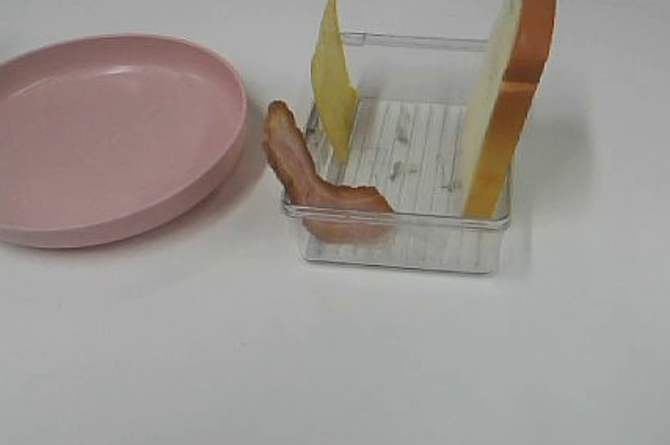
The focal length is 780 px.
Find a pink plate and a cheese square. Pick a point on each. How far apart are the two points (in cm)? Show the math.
Pink plate: pixel (27, 226), depth ≈ 48.5 cm
Cheese square: pixel (335, 93), depth ≈ 52.8 cm
Gap in the image plane ≈ 20.5 cm
Depth gap = 52.8 - 48.5 = 4.3 cm
Total distance = sqrt(gap in the image plane^2 + depth gap^2) = sqrt(20.5^2 + 4.3^2) = 20.9 cm
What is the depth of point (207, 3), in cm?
67.1
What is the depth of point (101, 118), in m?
0.561
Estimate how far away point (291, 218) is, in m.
0.455
